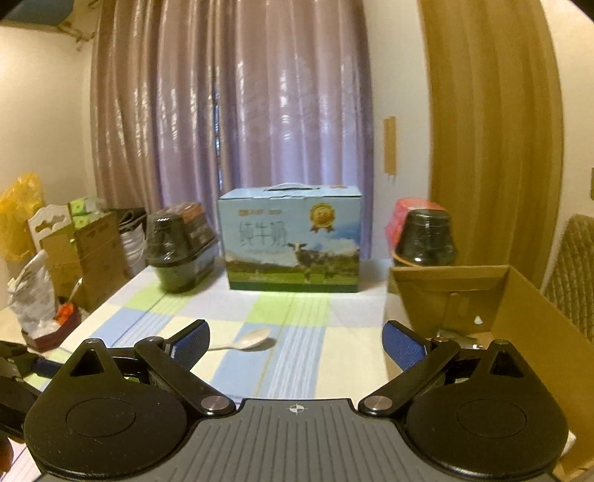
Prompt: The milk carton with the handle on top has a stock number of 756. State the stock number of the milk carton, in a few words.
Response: Stock number 756

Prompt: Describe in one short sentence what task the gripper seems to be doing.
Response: The open gripper seems to be reaching toward a spoon on the table, perhaps to pick it up.

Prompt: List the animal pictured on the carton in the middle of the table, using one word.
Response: Cow

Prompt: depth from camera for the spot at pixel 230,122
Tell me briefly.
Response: Close to 1343 mm.

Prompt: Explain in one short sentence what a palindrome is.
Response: A palindrome is a word or phrase that reads the same forwards and backwards.

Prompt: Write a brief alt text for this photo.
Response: Robot gripper over a cluttered dining table

